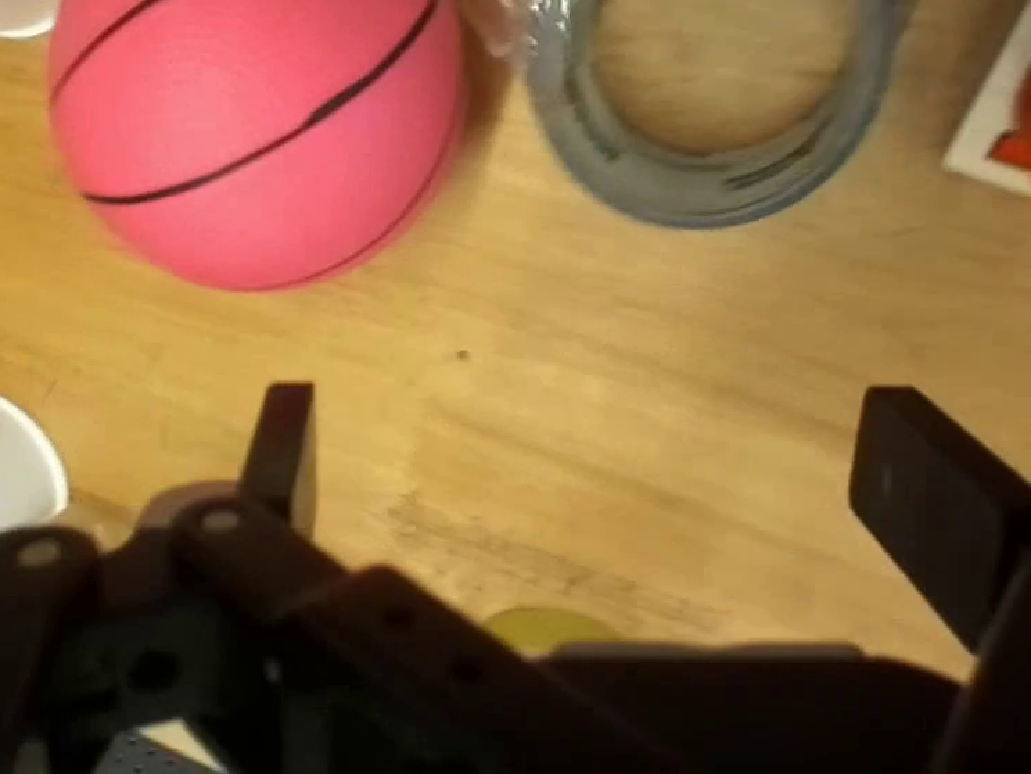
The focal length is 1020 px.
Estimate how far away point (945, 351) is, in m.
0.311
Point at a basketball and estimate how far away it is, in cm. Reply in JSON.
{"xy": [254, 74], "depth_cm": 24.8}
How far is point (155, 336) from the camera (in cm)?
43.2
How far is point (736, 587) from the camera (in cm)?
37.2
